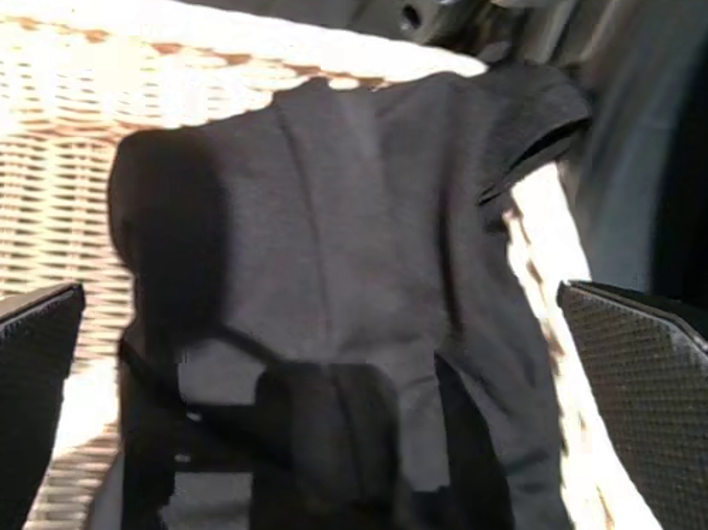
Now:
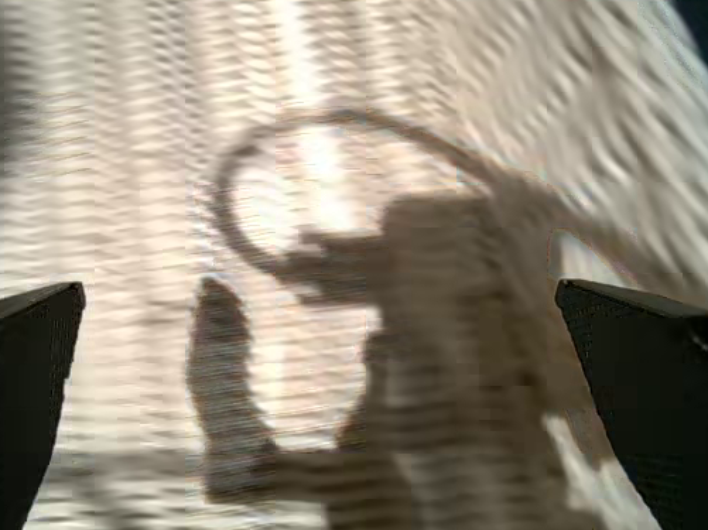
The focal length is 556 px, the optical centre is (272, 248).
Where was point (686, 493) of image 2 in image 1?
on the gripper
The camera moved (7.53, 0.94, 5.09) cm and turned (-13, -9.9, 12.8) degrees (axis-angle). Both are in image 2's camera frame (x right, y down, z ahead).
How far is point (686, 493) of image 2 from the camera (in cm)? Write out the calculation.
Same point in image 1: it moves with the camera, so can't triangulate
Depth by eye ≈ 7.4 cm
